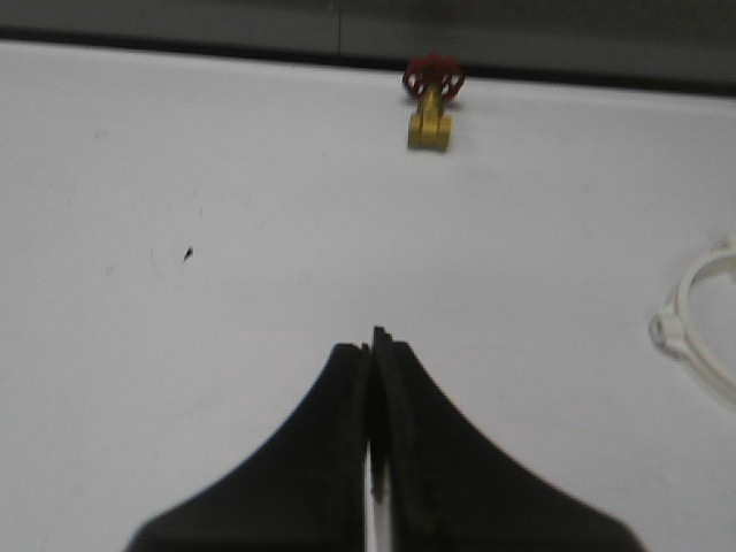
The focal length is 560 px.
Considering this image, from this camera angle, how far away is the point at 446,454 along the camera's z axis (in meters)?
0.077

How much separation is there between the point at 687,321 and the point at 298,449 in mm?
334

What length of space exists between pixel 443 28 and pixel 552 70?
0.111 meters

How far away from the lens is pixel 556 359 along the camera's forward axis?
345mm

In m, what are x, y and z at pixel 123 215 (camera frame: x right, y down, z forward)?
(-0.176, -0.025, 0.407)

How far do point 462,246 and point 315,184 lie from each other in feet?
0.403

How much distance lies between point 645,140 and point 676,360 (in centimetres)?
21.0

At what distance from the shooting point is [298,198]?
0.424 meters

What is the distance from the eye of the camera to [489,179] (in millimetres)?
443

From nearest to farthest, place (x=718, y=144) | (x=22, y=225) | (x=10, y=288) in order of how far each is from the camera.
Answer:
1. (x=10, y=288)
2. (x=22, y=225)
3. (x=718, y=144)

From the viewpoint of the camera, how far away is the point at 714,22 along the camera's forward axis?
48.0 centimetres

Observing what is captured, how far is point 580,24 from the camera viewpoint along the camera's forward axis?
19.18 inches

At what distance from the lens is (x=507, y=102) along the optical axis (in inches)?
19.77

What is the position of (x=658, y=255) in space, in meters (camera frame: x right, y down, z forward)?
(0.203, 0.004, 0.399)

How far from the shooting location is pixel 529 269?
38.8 cm

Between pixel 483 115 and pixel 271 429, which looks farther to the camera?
pixel 483 115

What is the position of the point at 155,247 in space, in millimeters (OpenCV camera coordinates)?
(-147, -2, 390)

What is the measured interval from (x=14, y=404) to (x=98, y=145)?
217 mm

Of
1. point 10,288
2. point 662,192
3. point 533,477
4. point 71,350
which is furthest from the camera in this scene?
point 662,192

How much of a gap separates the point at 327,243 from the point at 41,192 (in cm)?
21.4

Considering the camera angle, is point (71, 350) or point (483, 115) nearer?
point (71, 350)

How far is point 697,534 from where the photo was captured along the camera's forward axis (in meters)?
0.284

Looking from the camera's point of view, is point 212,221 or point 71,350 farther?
point 212,221
